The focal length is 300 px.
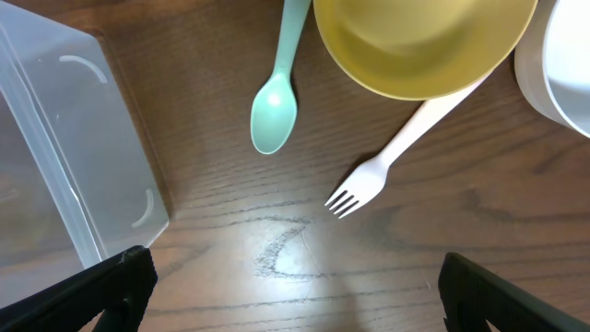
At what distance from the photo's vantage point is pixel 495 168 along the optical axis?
0.728 feet

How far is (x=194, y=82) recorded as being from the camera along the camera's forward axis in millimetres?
227

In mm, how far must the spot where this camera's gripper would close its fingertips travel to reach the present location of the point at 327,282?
177

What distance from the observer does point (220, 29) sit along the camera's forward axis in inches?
8.51

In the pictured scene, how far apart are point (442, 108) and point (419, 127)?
2.0 centimetres

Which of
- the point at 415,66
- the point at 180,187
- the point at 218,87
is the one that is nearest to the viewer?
the point at 415,66

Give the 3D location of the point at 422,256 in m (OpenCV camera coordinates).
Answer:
(0.106, 0.075, 0.243)

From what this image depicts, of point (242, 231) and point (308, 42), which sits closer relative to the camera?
point (308, 42)

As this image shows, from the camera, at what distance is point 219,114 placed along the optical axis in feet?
0.756

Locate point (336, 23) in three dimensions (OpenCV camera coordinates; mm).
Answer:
(29, -95, 200)

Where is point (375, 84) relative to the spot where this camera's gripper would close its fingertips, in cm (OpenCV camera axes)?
(5.1, -8.4, 8.8)

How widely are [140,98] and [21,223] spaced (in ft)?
0.548

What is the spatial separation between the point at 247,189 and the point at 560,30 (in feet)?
0.802

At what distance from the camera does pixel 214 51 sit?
0.722 feet

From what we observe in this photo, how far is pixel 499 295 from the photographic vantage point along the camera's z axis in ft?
0.222

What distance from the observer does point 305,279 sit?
25.7 cm

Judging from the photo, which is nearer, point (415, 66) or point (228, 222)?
point (415, 66)

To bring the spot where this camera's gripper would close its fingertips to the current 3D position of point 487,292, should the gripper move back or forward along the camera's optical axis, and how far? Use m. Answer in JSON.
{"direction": "back", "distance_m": 0.023}

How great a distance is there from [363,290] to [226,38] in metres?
0.231

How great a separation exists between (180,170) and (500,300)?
22.6 centimetres

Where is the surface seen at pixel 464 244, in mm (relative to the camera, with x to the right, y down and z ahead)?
(138, 64, 238)

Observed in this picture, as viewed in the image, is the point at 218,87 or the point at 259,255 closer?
the point at 218,87

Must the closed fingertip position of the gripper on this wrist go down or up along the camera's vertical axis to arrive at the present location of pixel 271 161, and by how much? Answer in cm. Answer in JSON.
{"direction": "up", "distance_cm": 3.7}

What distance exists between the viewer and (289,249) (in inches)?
9.90

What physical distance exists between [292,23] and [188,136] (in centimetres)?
11.6

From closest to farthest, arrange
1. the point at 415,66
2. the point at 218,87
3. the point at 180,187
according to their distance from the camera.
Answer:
the point at 415,66
the point at 218,87
the point at 180,187

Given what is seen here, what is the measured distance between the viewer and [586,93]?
204 millimetres
